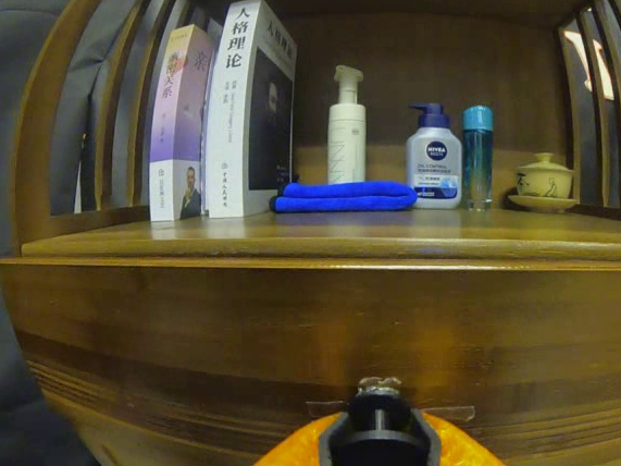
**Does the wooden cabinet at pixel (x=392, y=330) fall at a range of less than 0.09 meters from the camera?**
No

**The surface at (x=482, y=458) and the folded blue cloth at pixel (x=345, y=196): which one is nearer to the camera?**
That's the surface at (x=482, y=458).

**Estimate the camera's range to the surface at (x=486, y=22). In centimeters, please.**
Looks like 42.2 centimeters.

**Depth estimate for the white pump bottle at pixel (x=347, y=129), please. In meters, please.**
It's roughly 0.384 meters from the lens.

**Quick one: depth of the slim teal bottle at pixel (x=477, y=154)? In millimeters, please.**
Its depth is about 365 millimeters.

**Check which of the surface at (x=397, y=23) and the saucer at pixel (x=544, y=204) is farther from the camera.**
The surface at (x=397, y=23) is further away.

